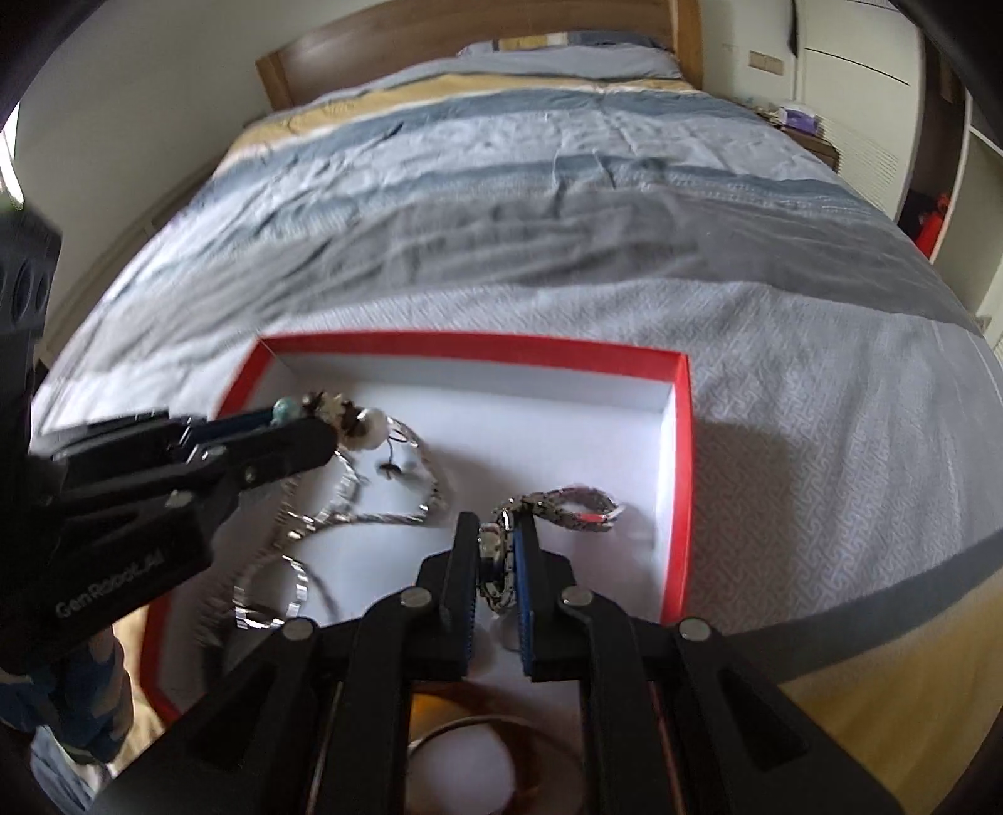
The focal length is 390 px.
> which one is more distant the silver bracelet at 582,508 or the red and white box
The red and white box
